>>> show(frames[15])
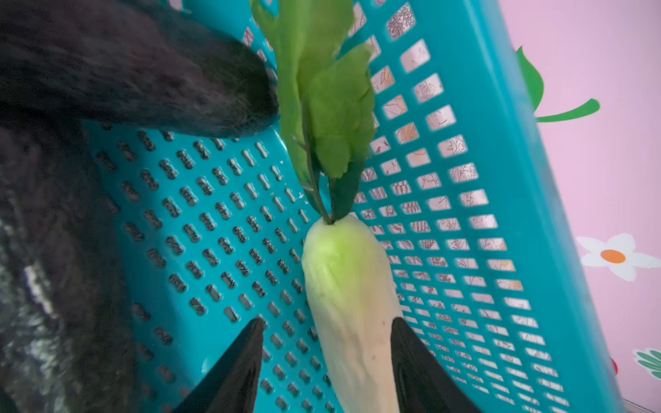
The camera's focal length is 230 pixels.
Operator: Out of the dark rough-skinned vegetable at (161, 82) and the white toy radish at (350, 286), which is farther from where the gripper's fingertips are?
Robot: The dark rough-skinned vegetable.
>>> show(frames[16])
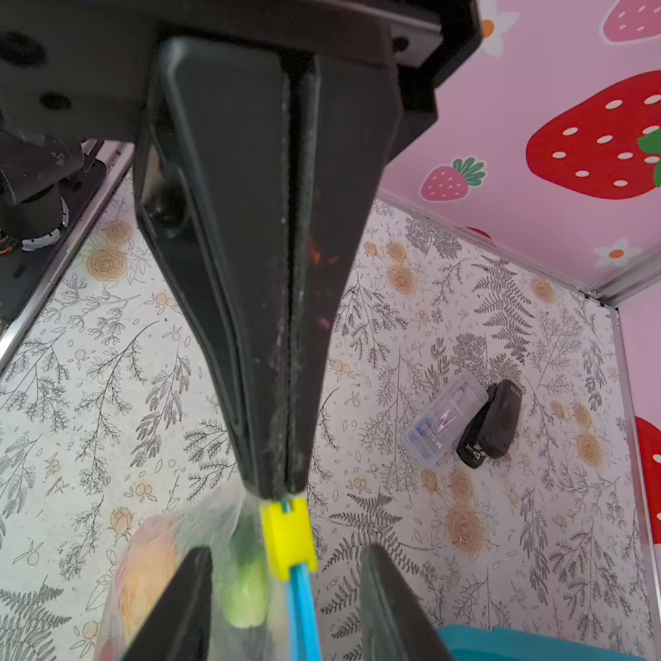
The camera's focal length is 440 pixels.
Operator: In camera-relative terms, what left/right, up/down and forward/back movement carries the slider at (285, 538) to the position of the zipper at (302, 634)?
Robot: Right by 0.3 cm, down by 1.6 cm and back by 0.4 cm.
